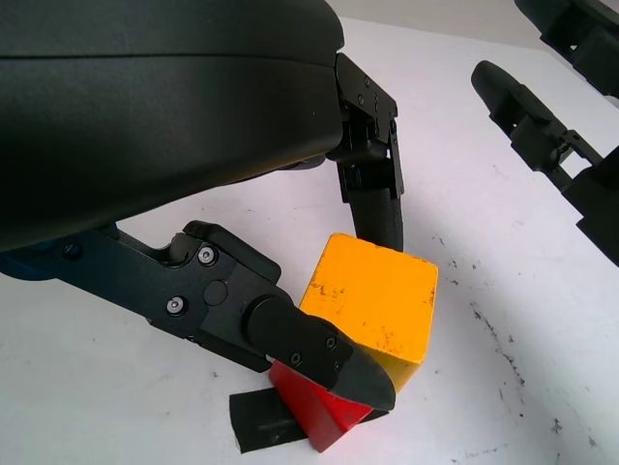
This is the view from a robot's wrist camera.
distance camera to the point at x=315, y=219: 292mm
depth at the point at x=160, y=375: 196mm
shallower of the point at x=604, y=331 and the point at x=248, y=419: The point at x=248, y=419
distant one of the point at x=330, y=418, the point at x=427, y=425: The point at x=427, y=425
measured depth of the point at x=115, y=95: 49mm
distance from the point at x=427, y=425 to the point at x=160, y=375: 151mm
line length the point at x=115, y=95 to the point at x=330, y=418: 156mm
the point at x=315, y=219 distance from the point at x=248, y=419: 149mm
